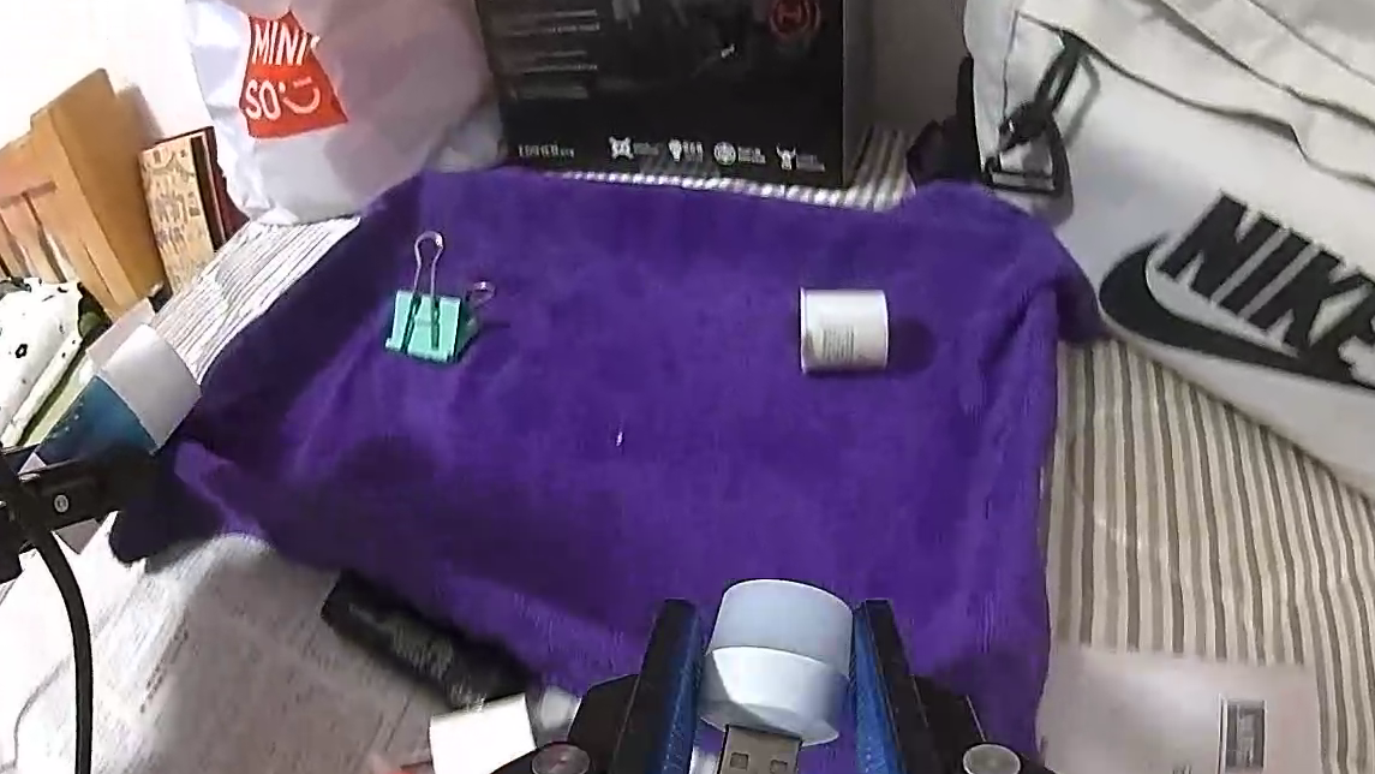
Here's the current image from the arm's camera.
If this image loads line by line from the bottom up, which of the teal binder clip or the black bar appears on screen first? the black bar
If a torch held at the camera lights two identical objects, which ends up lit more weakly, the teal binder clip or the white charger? the teal binder clip
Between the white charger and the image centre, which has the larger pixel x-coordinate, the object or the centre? the centre
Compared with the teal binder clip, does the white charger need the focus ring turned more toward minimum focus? yes
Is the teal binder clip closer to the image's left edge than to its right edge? yes
